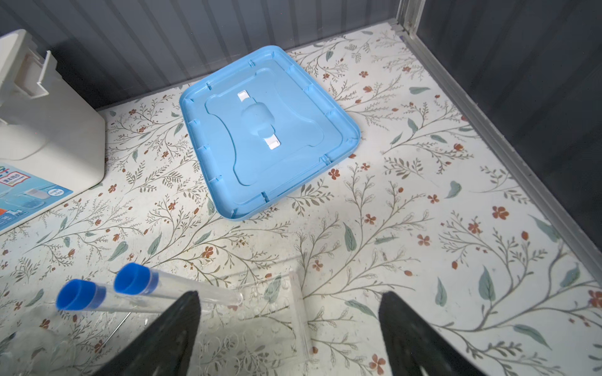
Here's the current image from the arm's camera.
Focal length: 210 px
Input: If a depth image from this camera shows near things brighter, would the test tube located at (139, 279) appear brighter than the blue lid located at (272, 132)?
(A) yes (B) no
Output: A
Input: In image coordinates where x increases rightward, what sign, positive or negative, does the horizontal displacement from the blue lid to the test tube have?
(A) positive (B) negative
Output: B
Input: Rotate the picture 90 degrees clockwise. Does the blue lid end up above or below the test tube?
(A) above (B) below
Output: B
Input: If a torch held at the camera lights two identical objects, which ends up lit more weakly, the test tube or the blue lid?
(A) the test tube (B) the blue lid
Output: B
